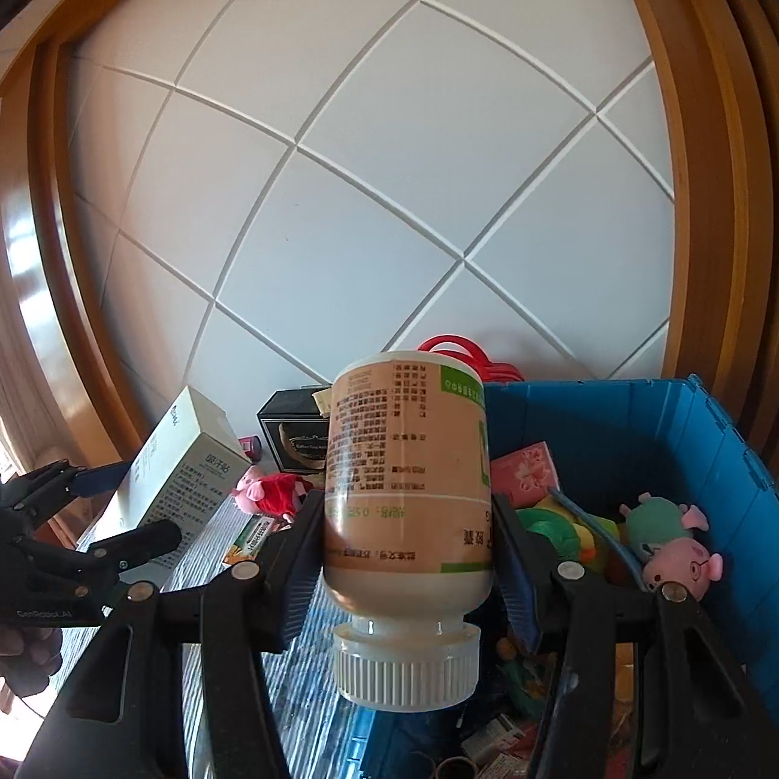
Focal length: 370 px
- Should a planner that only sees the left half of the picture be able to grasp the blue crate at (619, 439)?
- No.
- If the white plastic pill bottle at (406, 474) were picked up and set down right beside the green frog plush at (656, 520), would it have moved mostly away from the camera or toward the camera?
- Away from the camera.
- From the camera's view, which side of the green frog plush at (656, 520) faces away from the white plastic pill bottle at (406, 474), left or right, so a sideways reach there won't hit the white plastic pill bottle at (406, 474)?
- Right.
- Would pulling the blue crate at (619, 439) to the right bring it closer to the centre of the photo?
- No.
